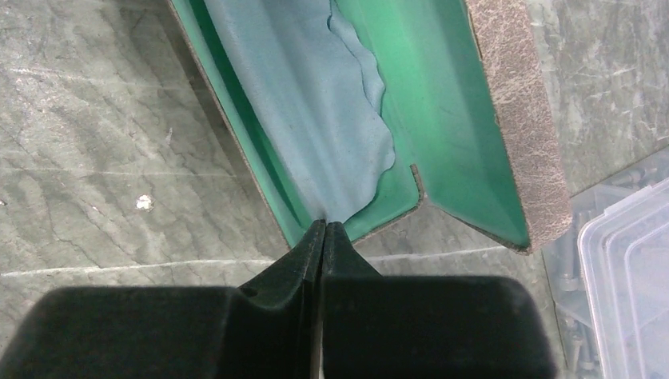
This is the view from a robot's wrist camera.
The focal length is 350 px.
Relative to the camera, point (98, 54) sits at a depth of 13 cm.
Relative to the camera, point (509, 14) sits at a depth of 8 cm.
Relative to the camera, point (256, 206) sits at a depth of 16 cm.
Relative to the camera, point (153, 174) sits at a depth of 14 cm.
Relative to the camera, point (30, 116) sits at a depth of 13 cm.
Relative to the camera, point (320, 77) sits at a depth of 14 cm.
